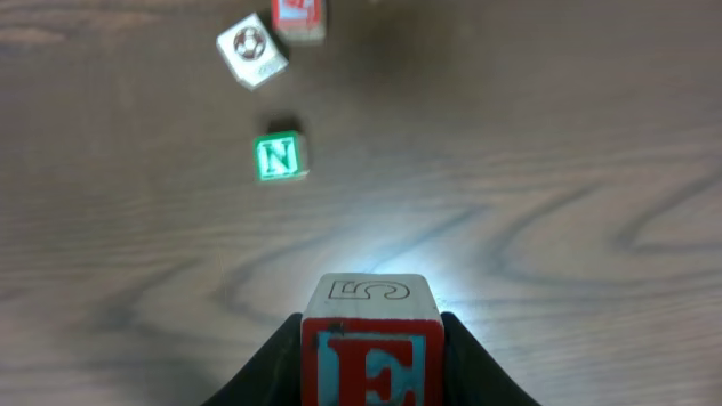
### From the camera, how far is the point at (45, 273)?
Estimated at 295 mm.

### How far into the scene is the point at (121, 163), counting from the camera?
Its depth is about 283 mm.

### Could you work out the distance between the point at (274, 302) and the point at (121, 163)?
158 mm

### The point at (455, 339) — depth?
Around 77 mm.

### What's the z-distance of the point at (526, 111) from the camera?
I'd estimate 263 mm.

